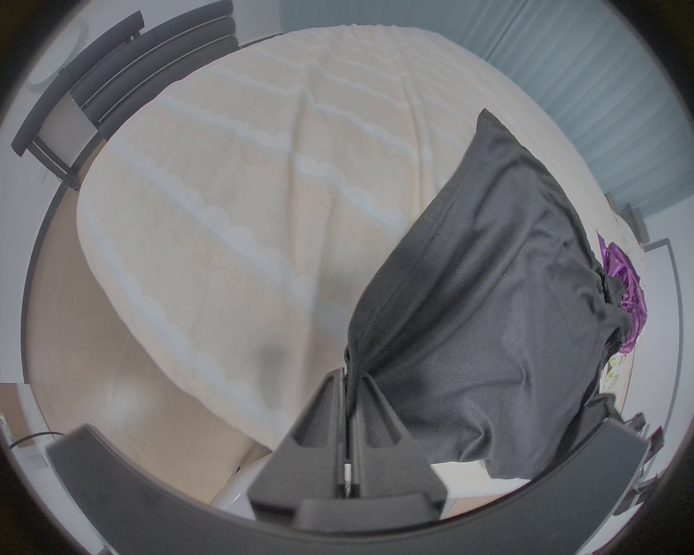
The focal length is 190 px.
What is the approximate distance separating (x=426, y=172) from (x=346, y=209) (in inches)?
3.16

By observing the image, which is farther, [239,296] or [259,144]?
[259,144]

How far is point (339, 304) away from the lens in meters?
0.10

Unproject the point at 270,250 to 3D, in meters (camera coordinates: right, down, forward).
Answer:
(-0.045, -0.015, 0.106)

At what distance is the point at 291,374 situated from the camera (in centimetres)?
9.5

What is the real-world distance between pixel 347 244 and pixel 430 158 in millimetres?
112

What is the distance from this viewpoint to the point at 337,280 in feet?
0.35

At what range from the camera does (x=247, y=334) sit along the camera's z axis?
9.6 centimetres

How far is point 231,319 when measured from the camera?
9.6 centimetres

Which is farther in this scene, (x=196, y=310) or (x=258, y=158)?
(x=258, y=158)

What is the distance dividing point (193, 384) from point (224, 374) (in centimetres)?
2.6

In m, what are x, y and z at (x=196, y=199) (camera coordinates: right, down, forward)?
(-0.105, -0.054, 0.104)

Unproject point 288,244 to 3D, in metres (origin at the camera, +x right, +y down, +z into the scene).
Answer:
(-0.034, -0.019, 0.108)

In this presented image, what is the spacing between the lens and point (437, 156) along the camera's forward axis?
143 mm

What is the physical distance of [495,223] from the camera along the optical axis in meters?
0.14

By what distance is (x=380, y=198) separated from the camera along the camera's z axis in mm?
125

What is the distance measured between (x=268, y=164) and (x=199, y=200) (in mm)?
55

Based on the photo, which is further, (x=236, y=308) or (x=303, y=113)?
(x=303, y=113)

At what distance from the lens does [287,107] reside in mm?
131

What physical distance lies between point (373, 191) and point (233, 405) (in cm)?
16.7

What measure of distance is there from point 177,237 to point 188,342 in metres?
0.07
